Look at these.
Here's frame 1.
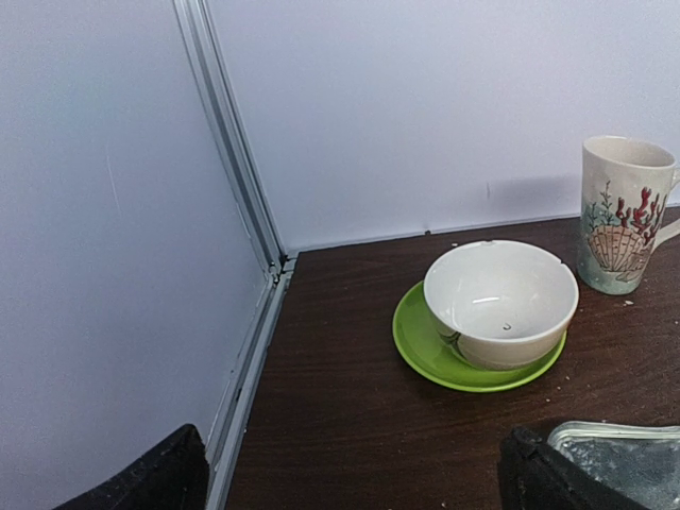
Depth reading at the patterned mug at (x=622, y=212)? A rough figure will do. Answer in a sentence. In camera coordinates, the patterned mug at (x=622, y=212) has a depth of 10 inches.
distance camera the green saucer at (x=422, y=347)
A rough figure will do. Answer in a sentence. From where the picture was taken, the green saucer at (x=422, y=347) is about 11 inches away.
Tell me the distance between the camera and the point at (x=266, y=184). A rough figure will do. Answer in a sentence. Looking through the camera, the point at (x=266, y=184) is about 19 inches away.
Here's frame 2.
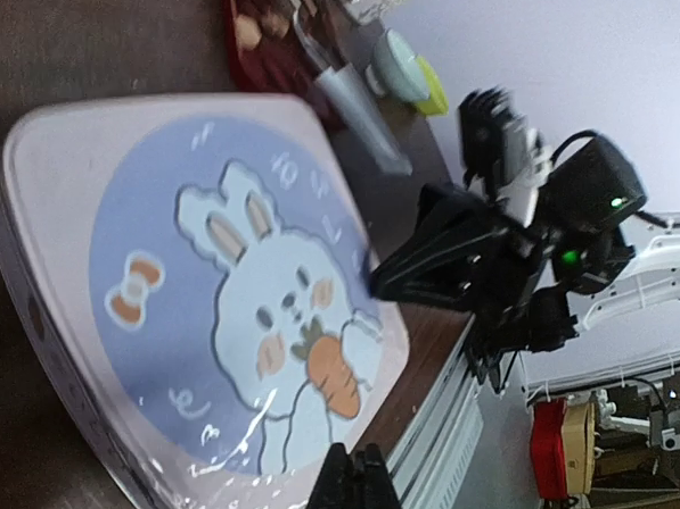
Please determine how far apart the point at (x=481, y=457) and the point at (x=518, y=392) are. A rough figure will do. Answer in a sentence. Measured point to point, the point at (x=481, y=457) and the point at (x=518, y=392) are 11 inches apart.
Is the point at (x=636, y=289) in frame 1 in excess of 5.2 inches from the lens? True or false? True
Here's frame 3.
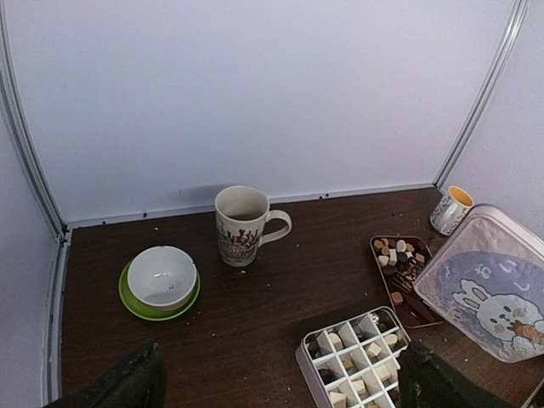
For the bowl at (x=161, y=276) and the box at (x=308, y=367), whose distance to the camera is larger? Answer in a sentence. Looking at the bowl at (x=161, y=276) and the box at (x=308, y=367), the one further back is the bowl.
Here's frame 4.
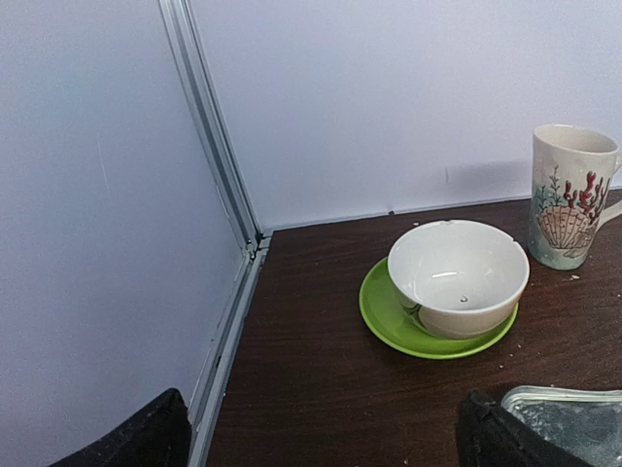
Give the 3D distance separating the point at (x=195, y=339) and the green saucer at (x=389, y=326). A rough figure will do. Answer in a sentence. The point at (x=195, y=339) and the green saucer at (x=389, y=326) are 8 inches apart.
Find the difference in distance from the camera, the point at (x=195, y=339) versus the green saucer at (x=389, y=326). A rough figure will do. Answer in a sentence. The camera's distance to the point at (x=195, y=339) is greater than its distance to the green saucer at (x=389, y=326) by 2 inches.
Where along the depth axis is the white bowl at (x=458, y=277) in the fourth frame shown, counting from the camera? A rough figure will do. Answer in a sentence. Measured from the camera, the white bowl at (x=458, y=277) in the fourth frame shown is 11 inches away.
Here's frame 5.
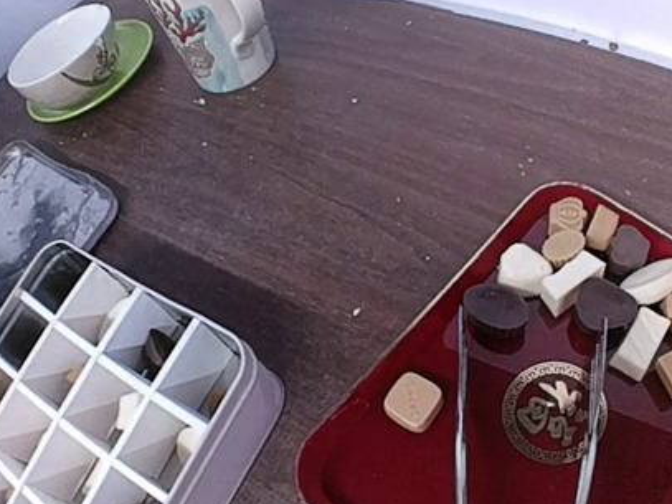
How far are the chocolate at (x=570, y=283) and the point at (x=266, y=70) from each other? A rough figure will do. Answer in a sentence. The 3D distance between the chocolate at (x=570, y=283) and the point at (x=266, y=70) comes to 12 inches.
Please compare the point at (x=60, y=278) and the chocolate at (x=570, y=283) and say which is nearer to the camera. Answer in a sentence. In this photo, of the point at (x=60, y=278) and the chocolate at (x=570, y=283), the one closer to the camera is the chocolate at (x=570, y=283).
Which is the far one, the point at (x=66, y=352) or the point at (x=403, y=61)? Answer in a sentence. Of the two, the point at (x=66, y=352) and the point at (x=403, y=61), the farther is the point at (x=403, y=61).
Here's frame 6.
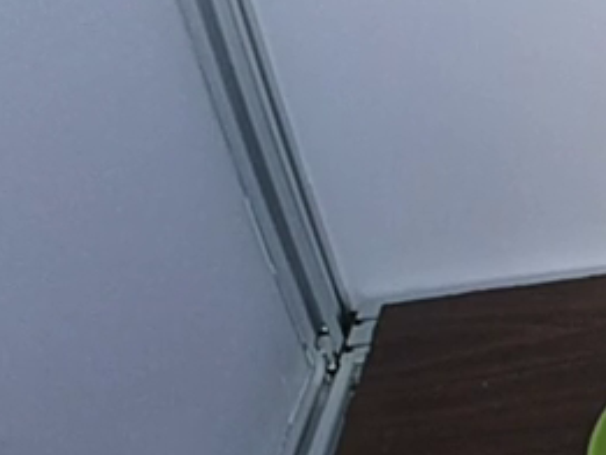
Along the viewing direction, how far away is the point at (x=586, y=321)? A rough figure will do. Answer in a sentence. From the lens, the point at (x=586, y=321) is about 16 inches away.
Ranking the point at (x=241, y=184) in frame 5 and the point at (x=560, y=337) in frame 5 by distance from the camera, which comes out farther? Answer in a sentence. Between the point at (x=241, y=184) in frame 5 and the point at (x=560, y=337) in frame 5, the object deeper in the scene is the point at (x=241, y=184) in frame 5.
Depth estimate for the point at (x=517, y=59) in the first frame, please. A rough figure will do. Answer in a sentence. Relative to the camera, the point at (x=517, y=59) in the first frame sits at a depth of 14 inches.
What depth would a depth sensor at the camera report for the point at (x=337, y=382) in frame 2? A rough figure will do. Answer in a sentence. The point at (x=337, y=382) in frame 2 has a depth from the camera of 7 inches.
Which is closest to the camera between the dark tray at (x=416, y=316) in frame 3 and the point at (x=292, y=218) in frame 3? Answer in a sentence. Looking at the dark tray at (x=416, y=316) in frame 3 and the point at (x=292, y=218) in frame 3, the camera sits closer to the dark tray at (x=416, y=316) in frame 3.
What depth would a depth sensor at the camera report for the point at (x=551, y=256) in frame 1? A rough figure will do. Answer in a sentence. The z-distance from the camera to the point at (x=551, y=256) in frame 1 is 10 inches.
